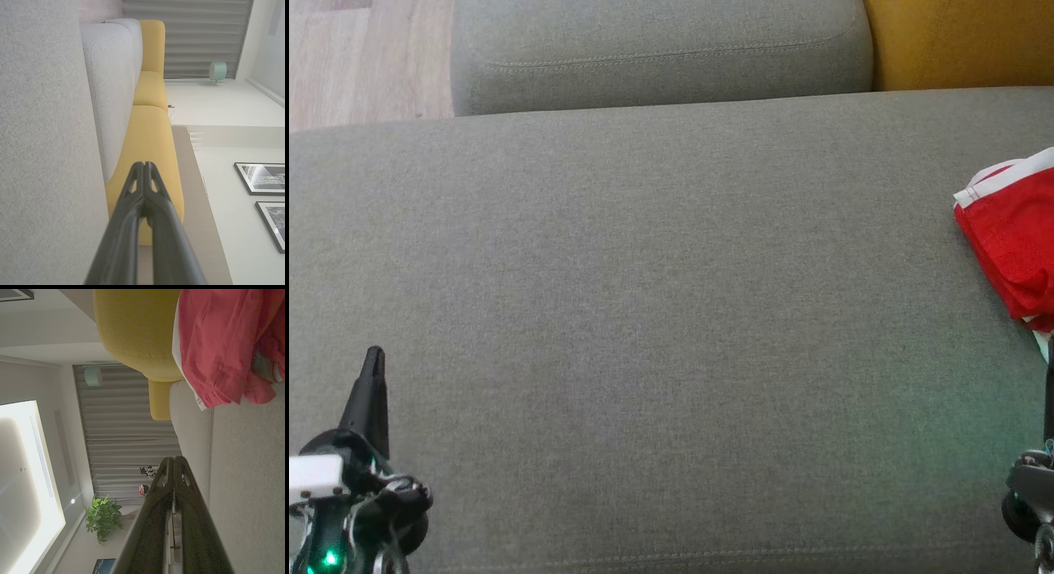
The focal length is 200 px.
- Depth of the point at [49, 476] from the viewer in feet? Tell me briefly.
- Looks like 10.7 feet.
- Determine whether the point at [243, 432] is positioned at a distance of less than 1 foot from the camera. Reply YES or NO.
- YES.
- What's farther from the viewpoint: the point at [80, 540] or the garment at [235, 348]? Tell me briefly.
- The point at [80, 540], by depth.
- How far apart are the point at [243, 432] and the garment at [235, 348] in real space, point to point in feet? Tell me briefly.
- It comes to 0.5 feet.
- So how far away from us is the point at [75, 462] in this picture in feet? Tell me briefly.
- 14.0 feet.
